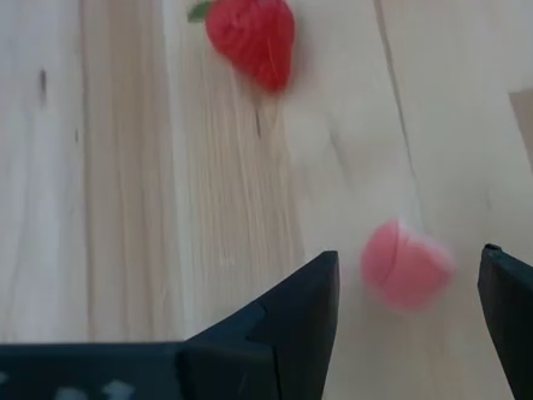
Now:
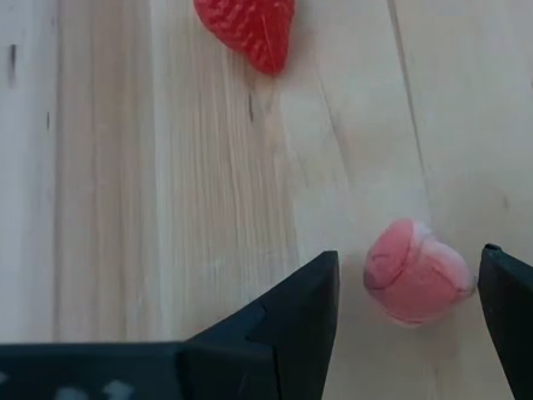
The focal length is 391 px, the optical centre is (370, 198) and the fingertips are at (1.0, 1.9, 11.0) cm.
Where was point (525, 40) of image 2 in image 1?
[500, 55]
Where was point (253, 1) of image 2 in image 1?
[259, 31]
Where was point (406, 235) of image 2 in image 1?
[398, 233]
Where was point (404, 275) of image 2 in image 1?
[398, 265]
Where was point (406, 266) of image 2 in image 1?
[399, 257]
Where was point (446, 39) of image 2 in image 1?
[432, 56]
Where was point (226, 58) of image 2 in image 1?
[235, 80]
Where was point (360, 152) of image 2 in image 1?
[356, 160]
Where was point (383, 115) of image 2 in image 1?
[376, 126]
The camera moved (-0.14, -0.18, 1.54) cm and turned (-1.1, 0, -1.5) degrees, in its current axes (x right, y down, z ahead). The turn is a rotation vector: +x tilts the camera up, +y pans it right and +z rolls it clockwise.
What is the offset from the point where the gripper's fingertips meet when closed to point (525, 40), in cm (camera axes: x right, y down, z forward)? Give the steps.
Match in image 1: (500, 55)
Lens distortion: small
With the camera's turn undone = (500, 55) rotated by (1.1, 0, 1.5) degrees = (505, 50)
Disparity in x = 505 − 525 = -20 px
Pixels from centre = 505 − 370 = 135 px
Depth = (focal length × move right − pixels from centre × move ahead) ÷ disparity = (391 × (-0.14) − 135 × 1.54) ÷ (-20) = (-54.74 − 207.9) ÷ (-20) = -262.64 ÷ (-20) = 13.1 cm
Right of the camera = (x − centre x) × depth ÷ focal length = (525 − 370) × 13.1 ÷ 391 = 5.2 cm
Down from the camera = (y − centre y) × depth ÷ focal length = (40 − 198) × 13.1 ÷ 391 = -5.3 cm
Offset = (right, down, depth) − fingertips = (5.2, -5.3, 13.1) − (1.0, 1.9, 11.0) = (4.2, -7.2, 2.1) cm
Between the fingers? no
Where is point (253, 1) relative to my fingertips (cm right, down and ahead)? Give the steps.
Match in image 1: (259, 31)
Lens distortion: small
With the camera's turn undone = (259, 31) rotated by (1.1, 0, 1.5) degrees = (263, 19)
Disparity in y = 19 − 1 = 18 px
Pixels from centre = 19 − 198 = -179 px
Depth = (focal length × move down − pixels from centre × move ahead) ÷ disparity = (391 × (-0.18) − (-179) × 1.54) ÷ 18 = (-70.38 − (-275.66)) ÷ 18 = 205.28 ÷ 18 = 11.4 cm
Right of the camera = (x − centre x) × depth ÷ focal length = (253 − 370) × 11.4 ÷ 391 = -3.4 cm
Down from the camera = (y − centre y) × depth ÷ focal length = (1 − 198) × 11.4 ÷ 391 = -5.7 cm
Offset = (right, down, depth) − fingertips = (-3.4, -5.7, 11.4) − (1.0, 1.9, 11.0) = (-4.4, -7.6, 0.4) cm
Between the fingers? no
